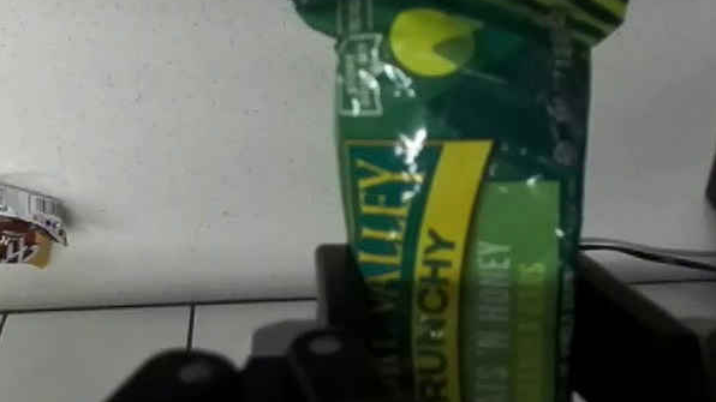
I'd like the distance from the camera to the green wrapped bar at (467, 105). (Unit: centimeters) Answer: 13.6 centimeters or so.
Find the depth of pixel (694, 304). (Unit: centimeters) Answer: Roughly 95.8 centimeters.
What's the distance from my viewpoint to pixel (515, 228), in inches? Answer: It's about 5.5 inches away.
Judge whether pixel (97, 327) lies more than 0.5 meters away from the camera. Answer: yes
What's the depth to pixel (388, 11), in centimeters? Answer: The depth is 13.7 centimeters.
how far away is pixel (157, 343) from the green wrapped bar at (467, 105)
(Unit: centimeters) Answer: Roughly 80.8 centimeters.
